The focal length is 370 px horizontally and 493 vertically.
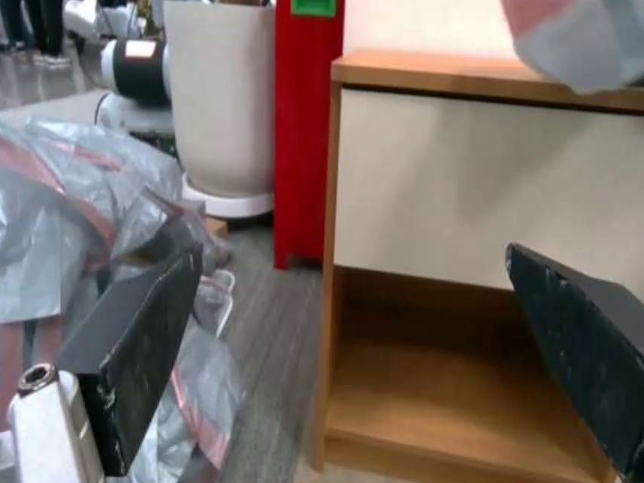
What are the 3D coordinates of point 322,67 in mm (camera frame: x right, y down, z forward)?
(0, -294, 826)

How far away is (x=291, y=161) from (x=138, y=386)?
0.837 m

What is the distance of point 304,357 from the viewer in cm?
73.3

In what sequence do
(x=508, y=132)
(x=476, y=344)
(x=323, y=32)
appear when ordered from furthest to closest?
1. (x=323, y=32)
2. (x=476, y=344)
3. (x=508, y=132)

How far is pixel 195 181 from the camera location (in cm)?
108.8

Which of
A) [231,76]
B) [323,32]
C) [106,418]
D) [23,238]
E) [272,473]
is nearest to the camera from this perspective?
[106,418]

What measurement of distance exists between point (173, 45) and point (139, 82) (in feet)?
1.091

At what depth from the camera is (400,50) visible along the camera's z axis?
2.144ft

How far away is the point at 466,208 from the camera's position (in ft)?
1.230

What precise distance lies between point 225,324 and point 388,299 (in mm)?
355

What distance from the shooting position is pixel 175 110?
1.037 m

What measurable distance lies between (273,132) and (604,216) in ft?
2.758

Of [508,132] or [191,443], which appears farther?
[191,443]

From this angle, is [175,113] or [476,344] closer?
[476,344]

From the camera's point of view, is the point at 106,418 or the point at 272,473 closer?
the point at 106,418

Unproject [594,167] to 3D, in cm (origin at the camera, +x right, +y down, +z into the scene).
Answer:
(25.5, -5.2, 34.4)

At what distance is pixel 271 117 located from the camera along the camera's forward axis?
1034 mm

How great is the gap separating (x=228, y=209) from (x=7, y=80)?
3.194 meters

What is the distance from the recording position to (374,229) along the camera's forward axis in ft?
1.307

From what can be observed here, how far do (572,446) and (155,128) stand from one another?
1.367 metres

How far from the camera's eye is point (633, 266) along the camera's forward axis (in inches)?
14.41

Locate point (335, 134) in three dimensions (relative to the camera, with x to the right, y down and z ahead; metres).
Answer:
(0.013, -0.083, 0.378)

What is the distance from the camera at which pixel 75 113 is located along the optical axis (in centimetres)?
239.2
